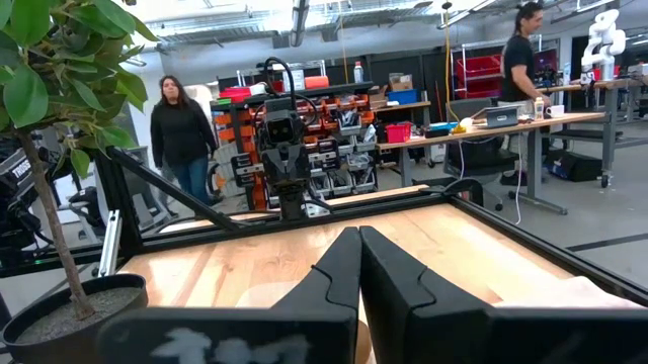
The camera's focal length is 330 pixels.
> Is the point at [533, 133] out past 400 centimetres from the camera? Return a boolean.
false
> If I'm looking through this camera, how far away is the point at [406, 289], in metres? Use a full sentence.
The z-distance from the camera to the point at [406, 289] is 0.064 metres.
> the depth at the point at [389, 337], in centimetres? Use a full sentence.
The depth of the point at [389, 337] is 7.1 centimetres.
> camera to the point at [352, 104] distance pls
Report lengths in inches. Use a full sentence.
From the lens, the point at [352, 104] is about 90.5 inches away.
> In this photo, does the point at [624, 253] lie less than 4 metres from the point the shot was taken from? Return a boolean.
true
